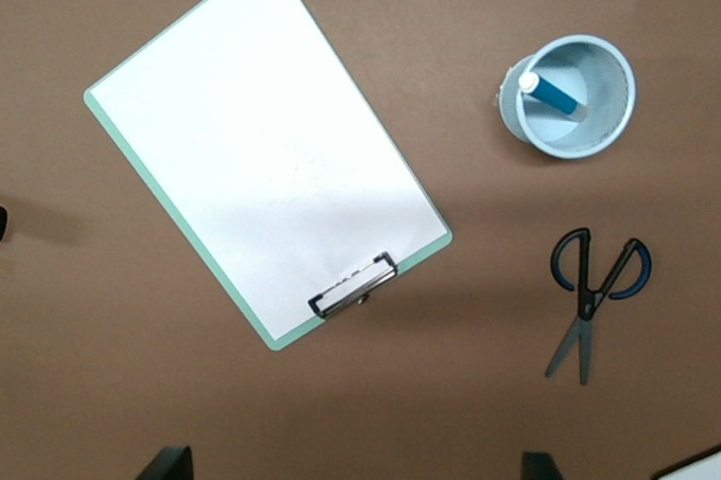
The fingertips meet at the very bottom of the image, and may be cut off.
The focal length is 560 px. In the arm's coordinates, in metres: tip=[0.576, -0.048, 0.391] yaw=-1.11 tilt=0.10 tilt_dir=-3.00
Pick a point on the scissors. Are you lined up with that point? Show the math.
Scissors: pixel (589, 304)
Where the gripper would land: (396, 238)
Gap right in the picture ≈ 0.192 m
Gap up in the picture ≈ -0.068 m
Picture right, in the arm's axes = (cos(yaw), sin(yaw)) = (cos(-1.11), sin(-1.11)) = (0.445, -0.896)
Picture up, in the arm's axes = (-sin(yaw), cos(yaw)) = (0.896, 0.445)
Move = gap right × picture right + gap up × picture up = 0.192 × (0.445, -0.896) + (-0.068) × (0.896, 0.445) = (0.025, -0.202) m
Goal = tip + move = (0.576, -0.048) + (0.025, -0.202) = (0.601, -0.250) m
Length of the move = √(0.025² + (-0.202)²) = 0.204 m
Lined up (within 0.02 m)? 0.204 ≥ 0.02, so no
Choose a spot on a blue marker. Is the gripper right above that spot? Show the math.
Blue marker: pixel (557, 94)
Where the gripper would land: (396, 238)
Gap right in the picture ≈ 0.132 m
Gap up in the picture ≈ 0.129 m
Picture right, in the arm's axes = (cos(yaw), sin(yaw)) = (cos(-1.11), sin(-1.11)) = (0.445, -0.896)
Picture up, in the arm's axes = (-sin(yaw), cos(yaw)) = (0.896, 0.445)
Move = gap right × picture right + gap up × picture up = 0.132 × (0.445, -0.896) + 0.129 × (0.896, 0.445) = (0.174, -0.061) m
Goal = tip + move = (0.576, -0.048) + (0.174, -0.061) = (0.750, -0.109) m
Length of the move = √(0.174² + (-0.061)²) = 0.184 m
Lined up (within 0.02 m)? 0.184 ≥ 0.02, so no
